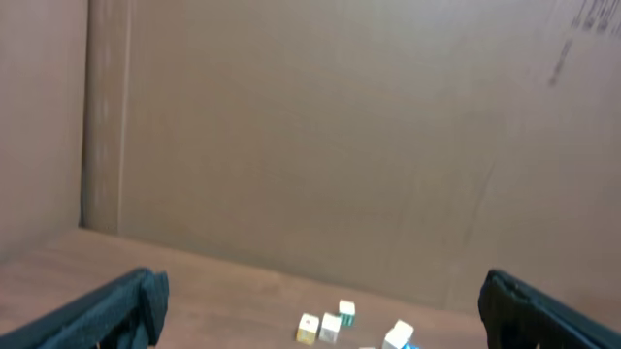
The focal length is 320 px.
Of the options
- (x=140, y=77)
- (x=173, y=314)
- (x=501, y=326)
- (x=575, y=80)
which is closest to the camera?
(x=501, y=326)

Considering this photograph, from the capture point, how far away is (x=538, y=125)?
1.996 feet

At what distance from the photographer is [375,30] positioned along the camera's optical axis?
1.968ft

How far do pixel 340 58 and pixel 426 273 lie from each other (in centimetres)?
50.4

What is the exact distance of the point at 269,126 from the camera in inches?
26.58

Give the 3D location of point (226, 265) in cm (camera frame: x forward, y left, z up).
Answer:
(71.5, 19.3, -20.4)

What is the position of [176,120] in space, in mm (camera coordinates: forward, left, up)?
(706, 304, 123)

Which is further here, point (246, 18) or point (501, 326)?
point (246, 18)

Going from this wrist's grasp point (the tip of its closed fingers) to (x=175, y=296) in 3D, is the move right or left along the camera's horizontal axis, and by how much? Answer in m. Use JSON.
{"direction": "left", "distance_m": 0.254}

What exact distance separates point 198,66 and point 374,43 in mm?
367

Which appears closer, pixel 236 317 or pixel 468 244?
pixel 236 317

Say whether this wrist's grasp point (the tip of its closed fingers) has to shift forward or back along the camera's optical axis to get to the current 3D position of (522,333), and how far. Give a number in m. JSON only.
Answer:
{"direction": "back", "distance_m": 0.018}

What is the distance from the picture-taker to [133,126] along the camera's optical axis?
2.385ft

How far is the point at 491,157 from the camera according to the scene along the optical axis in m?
0.632

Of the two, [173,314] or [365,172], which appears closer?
[173,314]

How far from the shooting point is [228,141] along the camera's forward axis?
2.288ft

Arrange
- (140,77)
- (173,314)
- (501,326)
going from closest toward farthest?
1. (501,326)
2. (173,314)
3. (140,77)

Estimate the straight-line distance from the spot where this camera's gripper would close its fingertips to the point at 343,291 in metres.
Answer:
0.658

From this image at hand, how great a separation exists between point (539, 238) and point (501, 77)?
1.158 ft

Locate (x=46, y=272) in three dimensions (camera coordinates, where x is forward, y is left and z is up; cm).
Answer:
(57.9, 49.2, -18.1)

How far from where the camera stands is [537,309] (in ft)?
0.233

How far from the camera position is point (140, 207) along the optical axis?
0.776 metres

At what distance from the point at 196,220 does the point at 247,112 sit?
0.292 metres

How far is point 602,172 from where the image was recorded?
2.028 ft

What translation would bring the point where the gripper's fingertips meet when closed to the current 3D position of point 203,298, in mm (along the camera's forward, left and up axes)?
(503, 205, -201)

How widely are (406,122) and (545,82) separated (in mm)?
265

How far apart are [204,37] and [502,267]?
80.7 centimetres
